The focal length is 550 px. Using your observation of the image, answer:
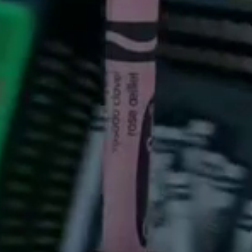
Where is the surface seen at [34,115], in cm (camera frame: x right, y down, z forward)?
(-3.4, -0.4, 20.7)

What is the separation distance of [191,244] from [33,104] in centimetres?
8.0

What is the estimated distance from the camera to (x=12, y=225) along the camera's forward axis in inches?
8.14

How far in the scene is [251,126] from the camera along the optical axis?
22.5 cm

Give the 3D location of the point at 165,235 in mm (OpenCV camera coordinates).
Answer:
(15, 43, 216)

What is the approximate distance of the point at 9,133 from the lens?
0.644 ft

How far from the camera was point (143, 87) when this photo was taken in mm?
96

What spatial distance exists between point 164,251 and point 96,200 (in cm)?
3.6

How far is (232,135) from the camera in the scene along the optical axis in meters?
0.23

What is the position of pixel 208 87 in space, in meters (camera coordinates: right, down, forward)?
(0.033, -0.015, 0.231)

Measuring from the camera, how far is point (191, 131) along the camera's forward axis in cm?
22.6

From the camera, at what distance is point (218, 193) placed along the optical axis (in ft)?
0.71

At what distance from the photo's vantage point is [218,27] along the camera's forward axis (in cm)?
19.6

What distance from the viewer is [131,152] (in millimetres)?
96
